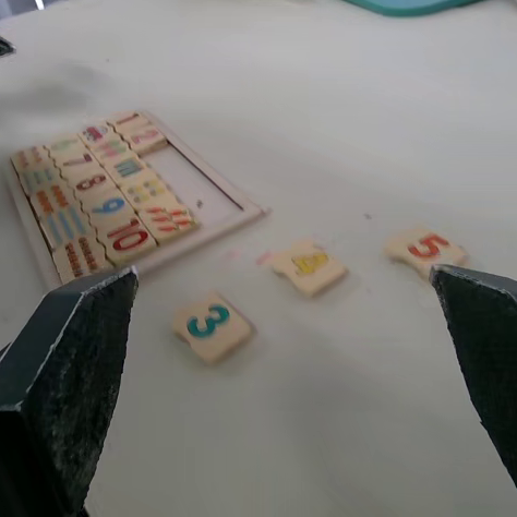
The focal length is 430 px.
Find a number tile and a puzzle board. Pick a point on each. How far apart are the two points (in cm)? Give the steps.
Number tile: pixel (211, 325), depth ≈ 20.4 cm
Puzzle board: pixel (74, 238), depth ≈ 26.1 cm
Gap across the image ≈ 9.8 cm
Depth gap = 26.1 − 20.4 = 5.7 cm
Total distance = √(gap across the image² + depth gap²) = √(9.8² + 5.7²) = 11.3 cm
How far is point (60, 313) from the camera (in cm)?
6.9
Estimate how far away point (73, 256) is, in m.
0.249
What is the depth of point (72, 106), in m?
0.410
